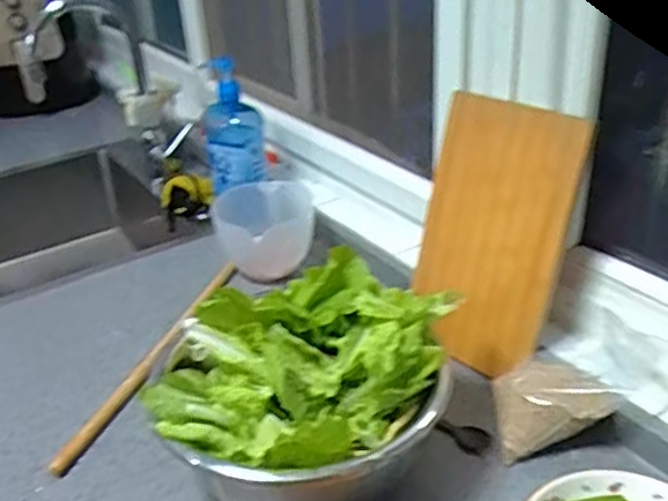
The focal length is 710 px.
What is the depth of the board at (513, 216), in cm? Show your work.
Opposite edges: (530, 105), (464, 364)
Actual size ≈ 29.4 cm
Apparent size = √((530 − 464)² + (364 − 105)²) = 267 px
Depth = focal length × actual size / apparent size = 710 × 29.4 / 267 = 78.2 cm
